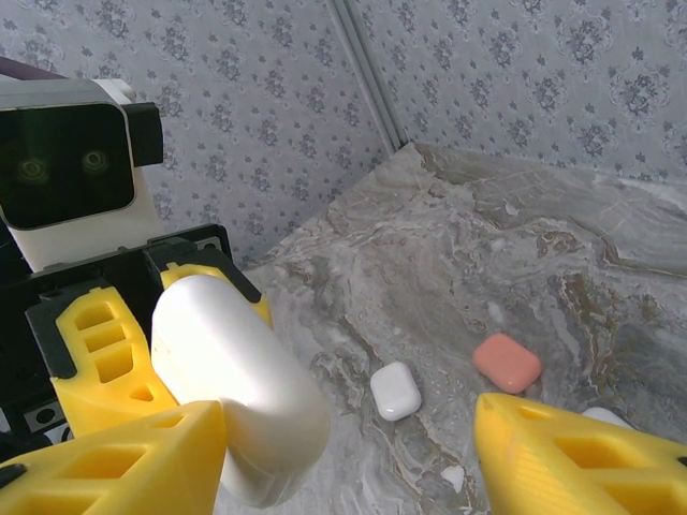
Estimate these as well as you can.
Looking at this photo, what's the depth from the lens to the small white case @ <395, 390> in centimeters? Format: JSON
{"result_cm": 41.5}
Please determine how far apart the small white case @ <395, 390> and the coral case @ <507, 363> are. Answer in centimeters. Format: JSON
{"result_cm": 10.9}
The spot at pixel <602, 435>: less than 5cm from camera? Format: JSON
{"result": false}
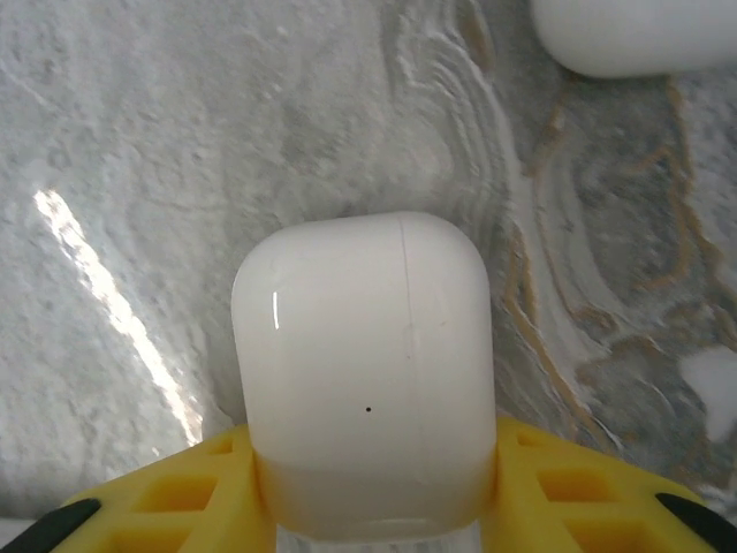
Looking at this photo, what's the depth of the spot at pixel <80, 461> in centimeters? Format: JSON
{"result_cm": 9.5}
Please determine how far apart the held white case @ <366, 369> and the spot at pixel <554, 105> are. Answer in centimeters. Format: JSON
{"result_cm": 6.5}
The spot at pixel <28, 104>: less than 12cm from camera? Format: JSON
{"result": true}
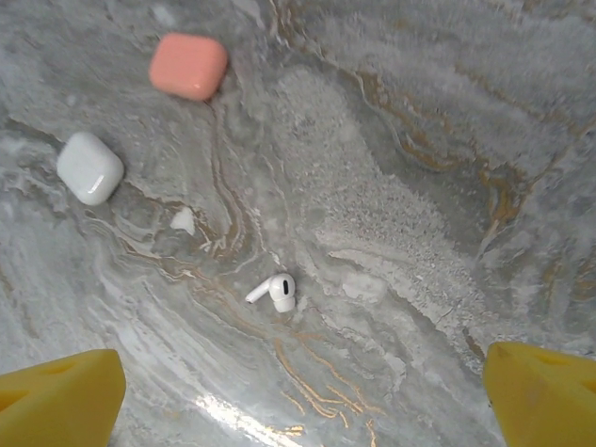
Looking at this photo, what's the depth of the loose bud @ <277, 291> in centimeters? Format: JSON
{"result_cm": 20.8}
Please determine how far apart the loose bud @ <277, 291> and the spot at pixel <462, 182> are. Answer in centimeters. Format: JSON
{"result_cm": 11.7}
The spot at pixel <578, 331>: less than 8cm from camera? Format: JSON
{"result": false}
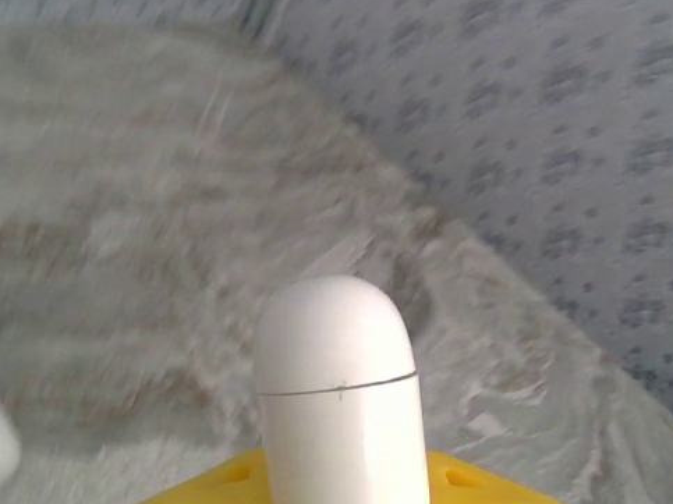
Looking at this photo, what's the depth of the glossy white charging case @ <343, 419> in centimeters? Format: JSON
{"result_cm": 6.0}
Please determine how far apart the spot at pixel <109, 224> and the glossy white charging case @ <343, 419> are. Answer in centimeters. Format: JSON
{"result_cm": 33.3}
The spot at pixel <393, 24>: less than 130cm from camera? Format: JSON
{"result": true}
